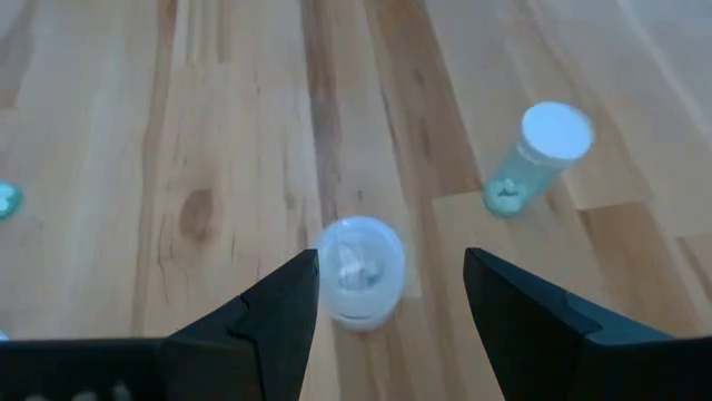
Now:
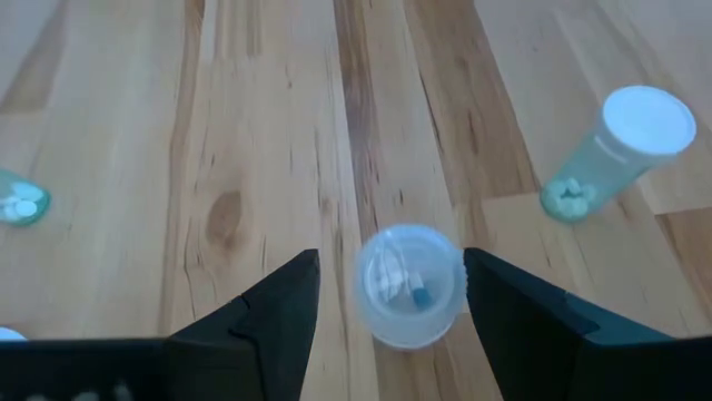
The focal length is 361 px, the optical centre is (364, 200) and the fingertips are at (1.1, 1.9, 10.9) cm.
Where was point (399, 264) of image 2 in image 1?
[356, 253]
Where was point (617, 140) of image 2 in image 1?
[534, 149]
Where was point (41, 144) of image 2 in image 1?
[11, 143]
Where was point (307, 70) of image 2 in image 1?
[275, 78]
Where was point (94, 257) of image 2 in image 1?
[67, 252]
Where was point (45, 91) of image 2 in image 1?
[12, 91]
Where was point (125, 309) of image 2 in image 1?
[99, 300]
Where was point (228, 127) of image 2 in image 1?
[199, 129]
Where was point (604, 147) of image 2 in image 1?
[524, 154]
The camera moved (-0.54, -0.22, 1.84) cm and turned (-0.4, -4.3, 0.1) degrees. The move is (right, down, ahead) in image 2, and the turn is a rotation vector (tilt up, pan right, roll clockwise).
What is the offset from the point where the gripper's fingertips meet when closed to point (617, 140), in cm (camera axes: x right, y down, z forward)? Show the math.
In image 1: (534, 149)
Lens distortion: small
Without the rotation = (534, 149) rotated by (0.4, 4.3, -0.1) degrees = (568, 144)
Parallax in x = 568 - 617 = -49 px
Pixels from centre = 568 - 364 = 204 px
Depth = (focal length * move right - pixels from centre * move ahead) / parallax = (361 * (-0.54) - 204 * 1.84) / (-49) = (-194.94 - 375.36) / (-49) = -570.3 / (-49) = 11.6 cm
Right of the camera ≈ 8.3 cm
Down from the camera ≈ -1.9 cm
From the fingertips = (right, down, depth) - fingertips = (8.3, -1.9, 11.6) - (1.1, 1.9, 10.9) = (7.2, -3.8, 0.7) cm
Would closing now pinch that exact spot? no
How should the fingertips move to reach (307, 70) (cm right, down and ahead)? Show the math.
In image 1: (275, 78)
Lens distortion: small
Without the rotation = (275, 78) rotated by (0.4, 4.3, -0.1) degrees = (303, 77)
Parallax in y = 77 - 70 = 7 px, too small to triangulate
Estimated depth ≈ 20.9 cm
Right of the camera = (x - centre x) * depth / focal length = (307 - 364) * 20.9 / 361 = -3.3 cm
Down from the camera = (y - centre y) * depth / focal length = (70 - 200) * 20.9 / 361 = -7.5 cm
From the fingertips = (right, down, depth) - fingertips = (-3.3, -7.5, 20.9) - (1.1, 1.9, 10.9) = (-4.4, -9.4, 10.0) cm
Would closing now pinch that exact spot? no
